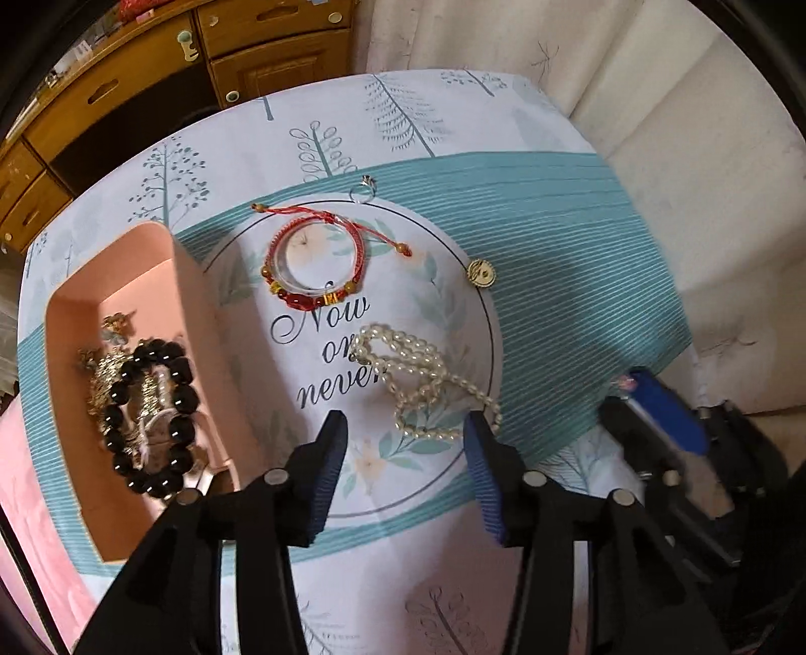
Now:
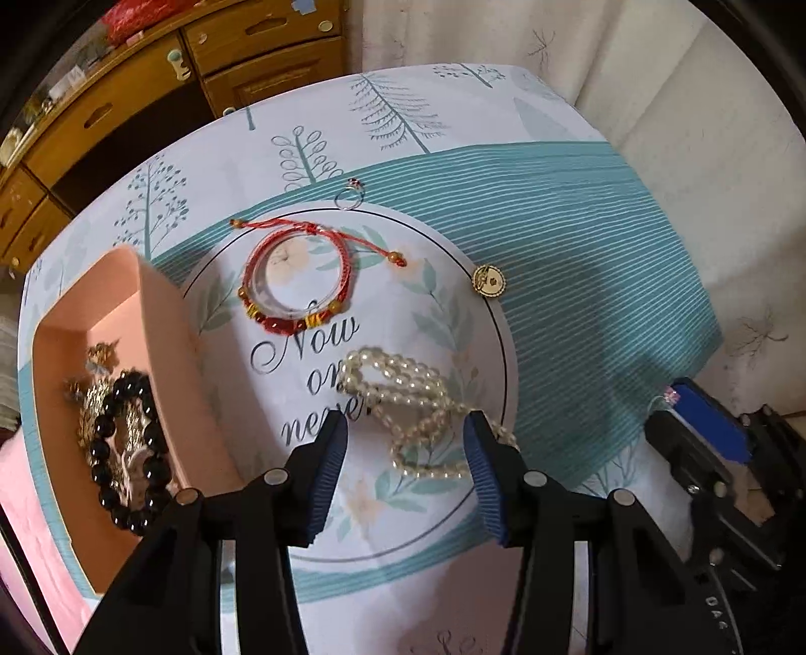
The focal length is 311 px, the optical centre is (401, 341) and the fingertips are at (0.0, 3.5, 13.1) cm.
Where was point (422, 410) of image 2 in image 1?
[422, 379]
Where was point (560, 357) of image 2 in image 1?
[540, 342]
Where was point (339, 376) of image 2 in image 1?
[351, 347]
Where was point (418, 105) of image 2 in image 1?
[426, 109]
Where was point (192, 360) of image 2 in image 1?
[215, 330]
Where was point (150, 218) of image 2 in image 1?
[168, 196]
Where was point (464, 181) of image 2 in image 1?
[465, 184]
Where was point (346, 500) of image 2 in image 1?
[353, 458]
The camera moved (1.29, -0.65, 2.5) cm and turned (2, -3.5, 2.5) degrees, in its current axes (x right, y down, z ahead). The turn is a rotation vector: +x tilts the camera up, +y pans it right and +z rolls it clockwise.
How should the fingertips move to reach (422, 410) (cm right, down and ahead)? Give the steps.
Same point in image 1: (422, 379)
Lens distortion: small
Without the rotation = (422, 379) rotated by (-2, 3.5, -2.5) degrees = (443, 389)
Parallax in x = 443 - 422 = 21 px
Pixels from centre = 443 - 401 = 42 px
Depth = (focal length × move right - pixels from centre × move ahead) / parallax = (311 × 1.29 - 42 × 2.5) / 21 = (401.19 - 105) / 21 = 296.19 / 21 = 14.1 cm
Right of the camera = (x - centre x) × depth / focal length = (422 - 401) × 14.1 / 311 = 1.0 cm
Down from the camera = (y - centre y) × depth / focal length = (410 - 341) × 14.1 / 311 = 3.1 cm
From the fingertips = (right, down, depth) - fingertips = (1.0, 3.1, 14.1) - (0.0, 3.5, 13.1) = (1.0, -0.4, 1.0) cm
Between the fingers? maybe
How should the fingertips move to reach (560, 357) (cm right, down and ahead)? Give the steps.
Same point in image 1: (540, 342)
Lens distortion: too large to triangulate
Estimated depth ≈ 15.9 cm
Right of the camera ≈ 9.0 cm
Down from the camera ≈ 0.9 cm
From the fingertips = (right, down, depth) - fingertips = (9.0, 0.9, 15.9) - (0.0, 3.5, 13.1) = (9.0, -2.6, 2.8) cm
Between the fingers? no
